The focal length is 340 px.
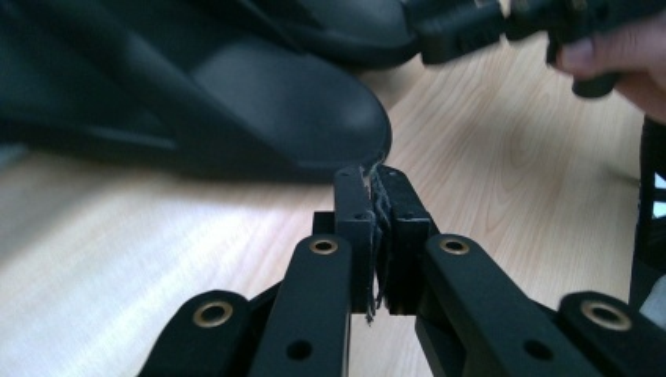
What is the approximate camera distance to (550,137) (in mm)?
327

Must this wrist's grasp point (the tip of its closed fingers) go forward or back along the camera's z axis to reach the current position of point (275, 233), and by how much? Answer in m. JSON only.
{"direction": "forward", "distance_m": 0.087}

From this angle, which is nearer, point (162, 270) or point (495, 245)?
point (162, 270)

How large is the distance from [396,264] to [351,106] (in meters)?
0.159

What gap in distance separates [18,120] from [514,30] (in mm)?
229

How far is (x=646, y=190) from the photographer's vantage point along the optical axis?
1.130ft

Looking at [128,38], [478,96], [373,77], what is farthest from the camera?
[478,96]

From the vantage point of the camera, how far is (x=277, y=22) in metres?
0.217

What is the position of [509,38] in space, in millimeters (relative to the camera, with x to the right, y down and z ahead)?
(89, -76, 171)

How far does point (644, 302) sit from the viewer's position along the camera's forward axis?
279 mm

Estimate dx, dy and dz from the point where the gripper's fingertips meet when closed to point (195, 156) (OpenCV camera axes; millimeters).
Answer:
(-81, -19, 64)

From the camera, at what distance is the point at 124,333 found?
0.511 feet

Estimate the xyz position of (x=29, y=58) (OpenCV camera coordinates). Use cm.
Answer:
(-14.1, -6.0, 15.7)

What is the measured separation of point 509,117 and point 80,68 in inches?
12.92

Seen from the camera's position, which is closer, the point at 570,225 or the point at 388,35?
the point at 388,35

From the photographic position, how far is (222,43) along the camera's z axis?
0.662 feet

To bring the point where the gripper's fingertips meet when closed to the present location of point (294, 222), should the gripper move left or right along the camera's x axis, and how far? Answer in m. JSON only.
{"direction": "left", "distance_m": 0.033}

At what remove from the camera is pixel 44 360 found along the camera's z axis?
0.143 metres

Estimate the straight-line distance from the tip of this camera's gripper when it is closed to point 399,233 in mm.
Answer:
35

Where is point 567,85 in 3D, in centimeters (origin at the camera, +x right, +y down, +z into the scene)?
(26.3, -11.6, 37.9)

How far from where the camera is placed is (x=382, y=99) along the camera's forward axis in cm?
27.5

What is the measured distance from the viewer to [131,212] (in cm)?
17.9

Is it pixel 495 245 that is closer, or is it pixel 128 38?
pixel 128 38

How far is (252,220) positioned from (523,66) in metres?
0.339

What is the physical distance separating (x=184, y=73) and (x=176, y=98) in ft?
0.060

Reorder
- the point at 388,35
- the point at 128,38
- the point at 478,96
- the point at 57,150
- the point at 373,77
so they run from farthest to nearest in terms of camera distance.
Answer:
the point at 478,96
the point at 373,77
the point at 388,35
the point at 128,38
the point at 57,150
